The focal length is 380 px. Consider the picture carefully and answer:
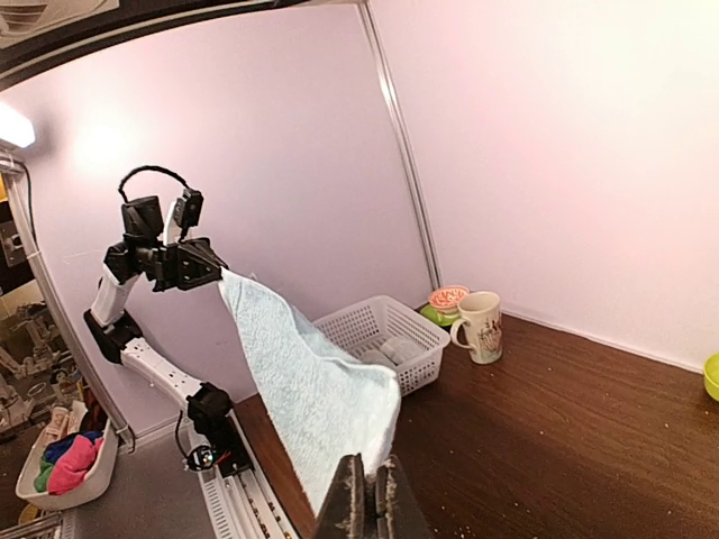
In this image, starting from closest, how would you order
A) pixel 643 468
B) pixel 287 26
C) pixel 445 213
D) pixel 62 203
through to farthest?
pixel 643 468
pixel 62 203
pixel 287 26
pixel 445 213

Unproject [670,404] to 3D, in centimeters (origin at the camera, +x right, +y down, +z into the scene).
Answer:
(53.1, 23.9, 48.5)

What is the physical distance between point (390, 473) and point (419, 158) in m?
1.072

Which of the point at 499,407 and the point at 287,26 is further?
the point at 287,26

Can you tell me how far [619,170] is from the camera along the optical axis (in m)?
0.584

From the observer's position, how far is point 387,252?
1125 millimetres

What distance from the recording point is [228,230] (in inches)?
34.26

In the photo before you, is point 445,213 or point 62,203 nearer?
point 62,203

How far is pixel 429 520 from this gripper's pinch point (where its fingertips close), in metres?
0.501

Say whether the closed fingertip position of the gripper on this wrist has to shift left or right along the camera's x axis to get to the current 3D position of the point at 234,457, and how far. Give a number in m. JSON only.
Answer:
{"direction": "left", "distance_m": 0.267}

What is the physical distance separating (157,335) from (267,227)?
383 millimetres

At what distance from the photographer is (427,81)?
91.7cm

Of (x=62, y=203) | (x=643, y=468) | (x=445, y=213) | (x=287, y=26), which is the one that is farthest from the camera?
(x=445, y=213)

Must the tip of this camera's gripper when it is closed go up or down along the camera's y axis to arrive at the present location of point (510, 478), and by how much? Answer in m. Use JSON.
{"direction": "down", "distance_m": 0.271}

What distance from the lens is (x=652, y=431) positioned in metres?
0.458

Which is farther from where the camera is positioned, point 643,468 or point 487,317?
point 487,317

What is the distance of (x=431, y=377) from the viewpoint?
2.518ft

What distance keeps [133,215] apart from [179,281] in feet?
0.452

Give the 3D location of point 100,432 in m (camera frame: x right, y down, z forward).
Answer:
(-0.636, 0.398, 0.702)

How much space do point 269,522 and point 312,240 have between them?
683mm

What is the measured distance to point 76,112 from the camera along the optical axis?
0.629 metres

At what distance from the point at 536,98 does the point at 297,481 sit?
87.6 cm

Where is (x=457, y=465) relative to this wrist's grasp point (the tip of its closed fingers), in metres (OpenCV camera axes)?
(0.150, 0.270, 0.463)

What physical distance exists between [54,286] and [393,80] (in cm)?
104.7

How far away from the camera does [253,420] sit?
811mm

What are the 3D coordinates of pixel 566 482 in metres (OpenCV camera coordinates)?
(0.300, 0.319, 0.449)

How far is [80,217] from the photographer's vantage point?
0.675m
